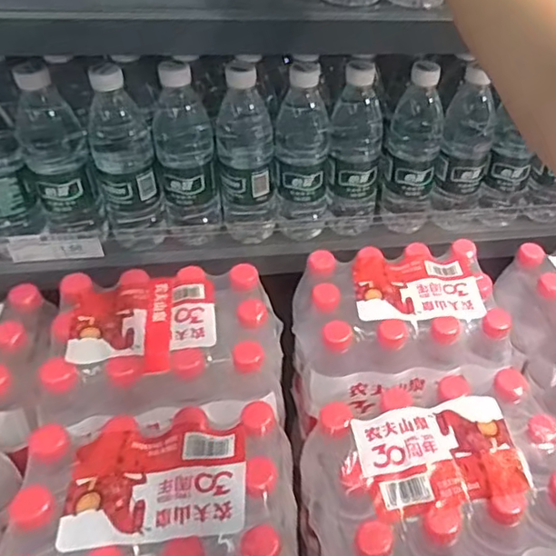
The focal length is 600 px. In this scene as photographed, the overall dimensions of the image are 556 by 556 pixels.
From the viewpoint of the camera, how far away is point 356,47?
67.0 centimetres

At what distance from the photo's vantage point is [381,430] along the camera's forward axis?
0.567m

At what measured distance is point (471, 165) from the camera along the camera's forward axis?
71.6cm

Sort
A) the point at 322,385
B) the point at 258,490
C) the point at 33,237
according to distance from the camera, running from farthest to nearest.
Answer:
the point at 33,237 > the point at 322,385 > the point at 258,490

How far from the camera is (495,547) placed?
1.711 ft

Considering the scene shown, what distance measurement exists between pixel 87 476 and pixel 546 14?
507 millimetres

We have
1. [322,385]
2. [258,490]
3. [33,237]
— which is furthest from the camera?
[33,237]

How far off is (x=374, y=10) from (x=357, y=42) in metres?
0.085

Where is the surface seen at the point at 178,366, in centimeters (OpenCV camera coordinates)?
(-9.6, 8.7, 63.2)

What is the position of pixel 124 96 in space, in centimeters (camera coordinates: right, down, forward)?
(-16.1, -19.6, 66.1)

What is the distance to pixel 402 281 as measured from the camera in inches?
27.53

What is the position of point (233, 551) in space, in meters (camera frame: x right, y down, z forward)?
(-0.033, 0.224, 0.521)

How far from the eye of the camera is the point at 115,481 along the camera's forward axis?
554 mm

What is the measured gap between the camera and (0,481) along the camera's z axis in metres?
0.656

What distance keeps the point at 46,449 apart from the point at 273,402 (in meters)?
0.218

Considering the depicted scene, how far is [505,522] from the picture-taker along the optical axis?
0.513m

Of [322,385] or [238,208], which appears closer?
[322,385]

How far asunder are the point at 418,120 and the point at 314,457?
1.303ft

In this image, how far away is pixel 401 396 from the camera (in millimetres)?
595

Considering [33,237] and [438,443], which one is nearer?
[438,443]

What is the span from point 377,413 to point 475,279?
0.700 ft

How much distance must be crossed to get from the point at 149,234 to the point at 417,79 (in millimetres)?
383
